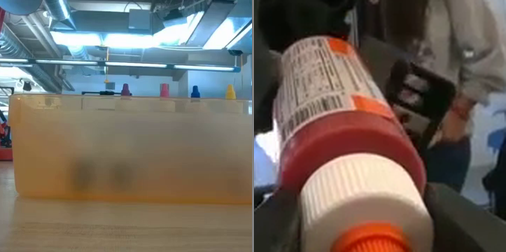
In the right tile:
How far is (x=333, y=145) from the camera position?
0.102m

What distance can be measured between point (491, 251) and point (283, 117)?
0.069 meters

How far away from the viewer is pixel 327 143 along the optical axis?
0.334ft

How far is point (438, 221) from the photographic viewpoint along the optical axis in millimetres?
94

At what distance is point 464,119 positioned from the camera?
4.741 feet

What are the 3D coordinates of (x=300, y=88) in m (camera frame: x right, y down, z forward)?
(-0.022, -0.010, 0.132)

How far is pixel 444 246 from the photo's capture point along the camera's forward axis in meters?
0.092

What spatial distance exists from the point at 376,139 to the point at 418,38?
1.197 meters

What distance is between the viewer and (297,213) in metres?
0.088

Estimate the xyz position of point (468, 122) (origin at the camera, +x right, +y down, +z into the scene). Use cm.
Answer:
(25.2, -1.2, 147.0)

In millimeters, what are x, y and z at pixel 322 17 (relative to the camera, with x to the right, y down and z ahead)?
(-30, -56, 251)

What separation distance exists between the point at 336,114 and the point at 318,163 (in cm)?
1.3

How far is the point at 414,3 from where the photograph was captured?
126.2 centimetres

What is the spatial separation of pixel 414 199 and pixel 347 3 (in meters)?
0.184

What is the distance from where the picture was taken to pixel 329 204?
0.285 feet

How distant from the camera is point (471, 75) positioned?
136.9cm
